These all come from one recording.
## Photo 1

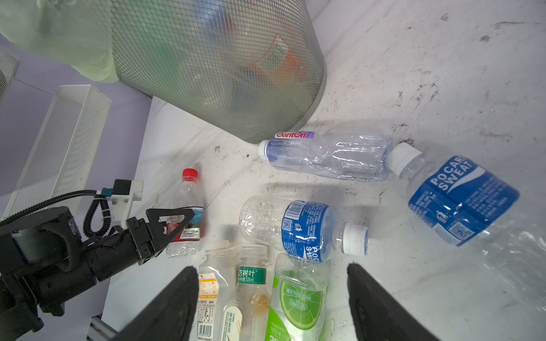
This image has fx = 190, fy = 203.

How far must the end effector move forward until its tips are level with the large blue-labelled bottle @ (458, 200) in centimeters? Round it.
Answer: 6
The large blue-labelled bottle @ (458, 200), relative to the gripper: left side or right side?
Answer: right
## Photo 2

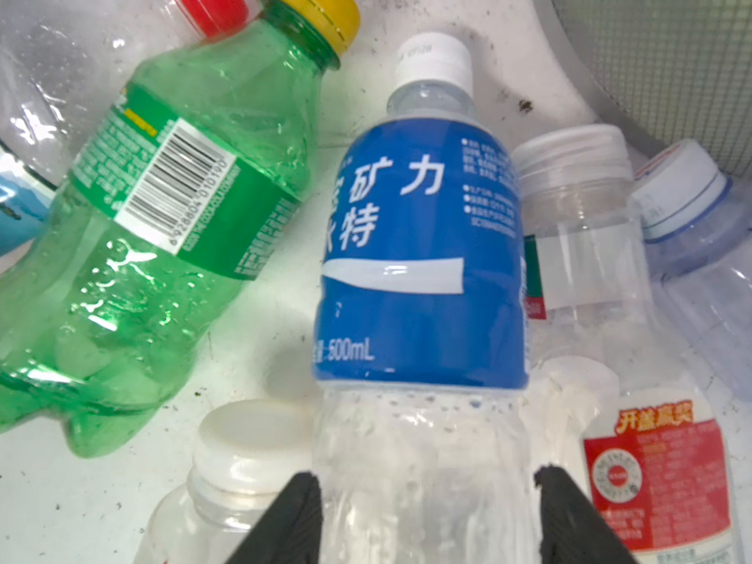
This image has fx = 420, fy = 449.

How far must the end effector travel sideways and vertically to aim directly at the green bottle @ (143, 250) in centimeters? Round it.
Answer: left: 8 / up: 3
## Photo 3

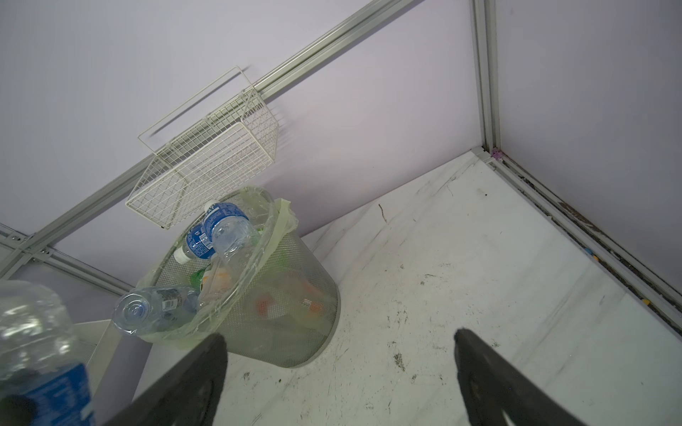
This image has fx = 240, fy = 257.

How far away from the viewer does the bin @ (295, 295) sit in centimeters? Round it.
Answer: 40
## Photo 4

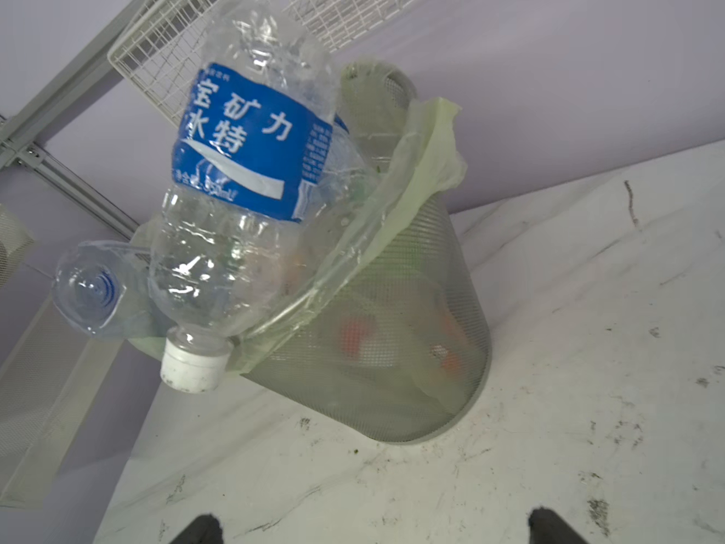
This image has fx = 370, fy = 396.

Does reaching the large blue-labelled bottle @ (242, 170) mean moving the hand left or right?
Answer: left
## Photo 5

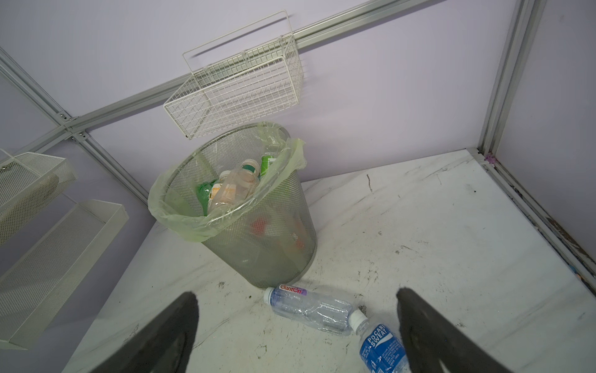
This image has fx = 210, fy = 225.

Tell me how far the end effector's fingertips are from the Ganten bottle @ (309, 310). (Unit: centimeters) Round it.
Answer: 35
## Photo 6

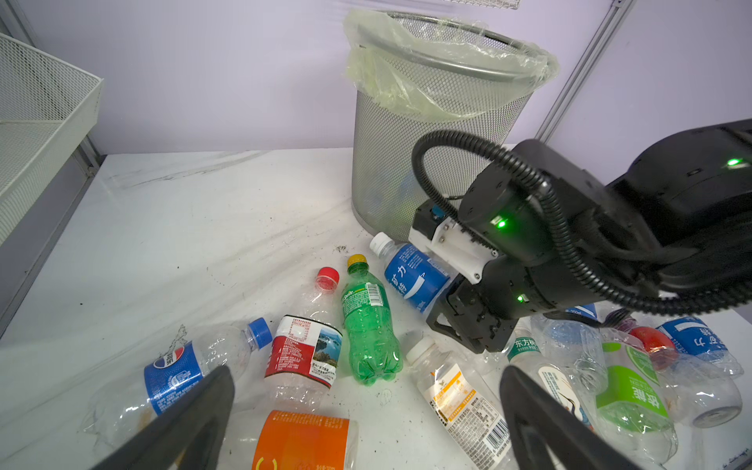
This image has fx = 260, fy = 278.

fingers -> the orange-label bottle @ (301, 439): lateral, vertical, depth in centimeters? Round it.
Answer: left: 6 / down: 17 / forward: 7
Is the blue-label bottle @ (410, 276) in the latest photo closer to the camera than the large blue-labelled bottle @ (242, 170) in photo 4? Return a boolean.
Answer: False
